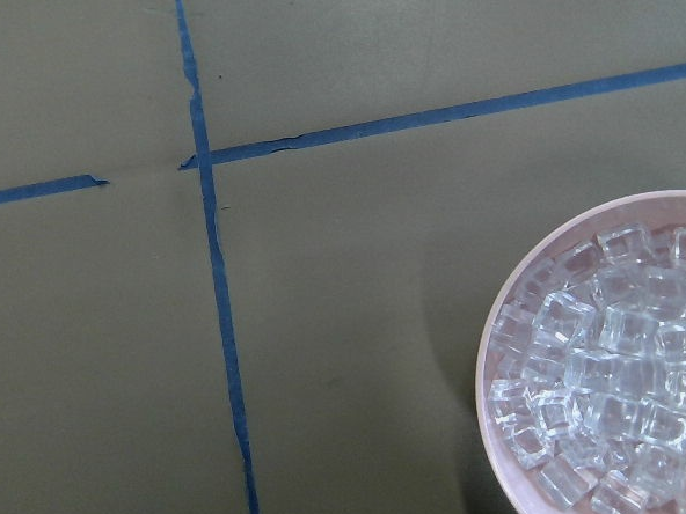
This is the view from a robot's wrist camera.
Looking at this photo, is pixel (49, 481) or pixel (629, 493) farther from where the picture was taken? pixel (49, 481)
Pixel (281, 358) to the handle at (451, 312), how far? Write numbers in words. not found
